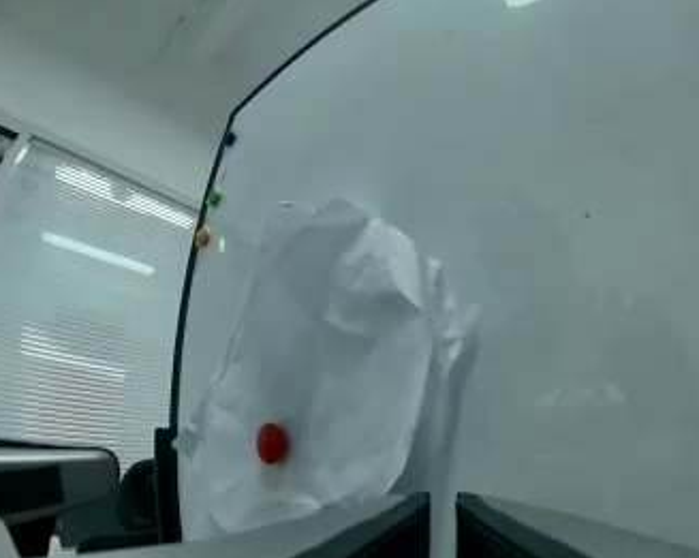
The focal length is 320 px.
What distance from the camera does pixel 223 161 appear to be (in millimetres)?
550

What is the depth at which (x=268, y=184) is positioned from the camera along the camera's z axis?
0.383 meters

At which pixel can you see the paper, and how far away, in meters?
(336, 358), 0.207 meters

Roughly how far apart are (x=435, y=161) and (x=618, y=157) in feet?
0.390

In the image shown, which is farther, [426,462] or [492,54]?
[492,54]

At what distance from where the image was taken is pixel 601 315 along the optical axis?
0.371ft

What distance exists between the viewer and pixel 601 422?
0.318 ft

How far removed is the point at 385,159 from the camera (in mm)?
256

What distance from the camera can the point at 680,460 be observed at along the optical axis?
6.9 cm

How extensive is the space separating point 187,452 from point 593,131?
45.3 cm

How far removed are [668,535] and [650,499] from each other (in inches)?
0.71

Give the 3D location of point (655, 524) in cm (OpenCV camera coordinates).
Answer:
(11.5, 9.4, 6.5)

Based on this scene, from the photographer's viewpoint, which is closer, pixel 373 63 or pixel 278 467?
pixel 278 467

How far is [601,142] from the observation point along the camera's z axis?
142 mm

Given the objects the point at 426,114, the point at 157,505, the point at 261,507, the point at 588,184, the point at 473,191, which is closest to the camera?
the point at 588,184

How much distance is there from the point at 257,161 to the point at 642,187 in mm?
428

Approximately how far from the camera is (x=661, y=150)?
117 millimetres

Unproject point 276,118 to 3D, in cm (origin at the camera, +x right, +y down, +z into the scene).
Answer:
(-10.8, -22.6, 45.8)
